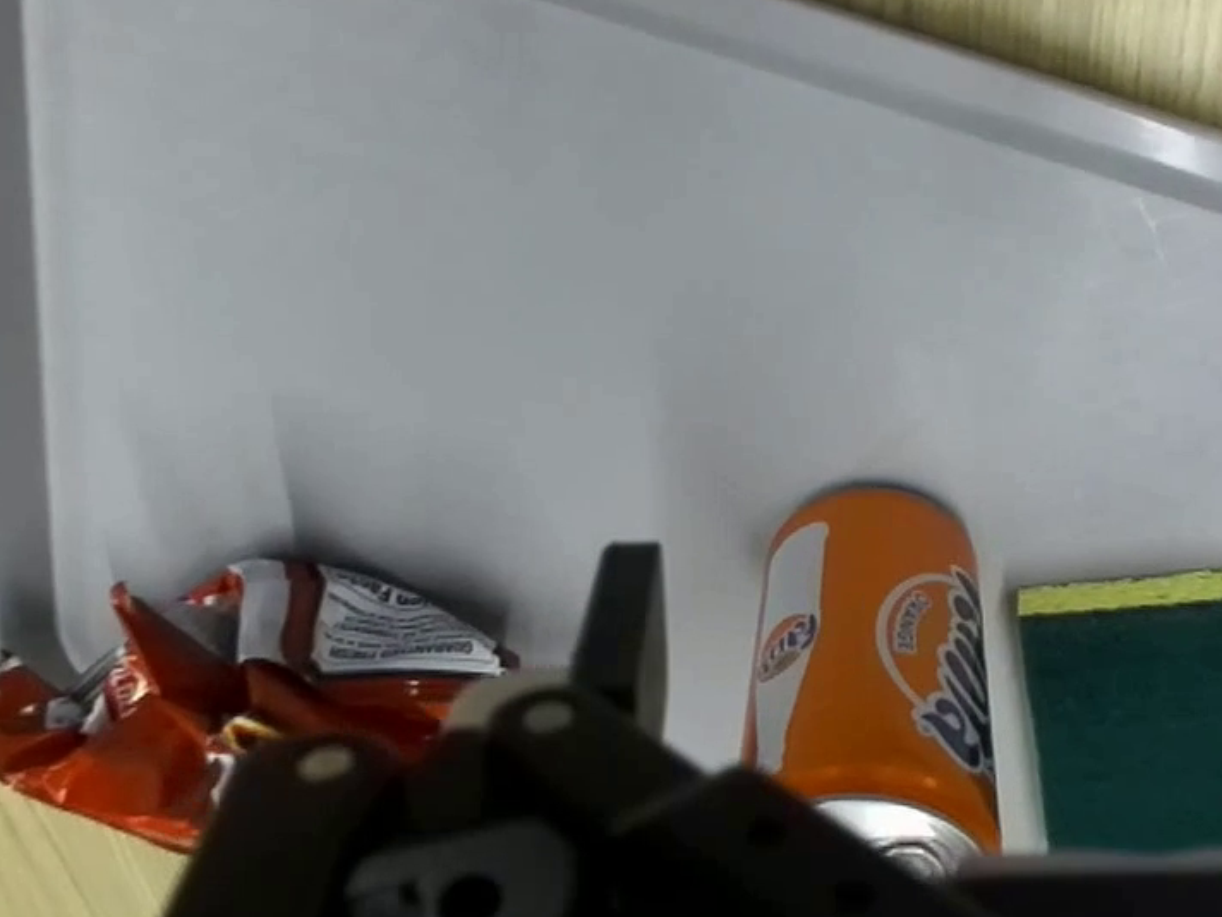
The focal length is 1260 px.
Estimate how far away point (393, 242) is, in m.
0.29
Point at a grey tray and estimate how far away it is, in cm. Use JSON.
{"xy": [601, 272], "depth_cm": 29.4}
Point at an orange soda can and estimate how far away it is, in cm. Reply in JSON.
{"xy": [867, 648], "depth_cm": 27.0}
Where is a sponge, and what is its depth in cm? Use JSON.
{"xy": [1164, 715], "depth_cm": 33.9}
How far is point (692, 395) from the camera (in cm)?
31.1
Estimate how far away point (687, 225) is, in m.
0.28
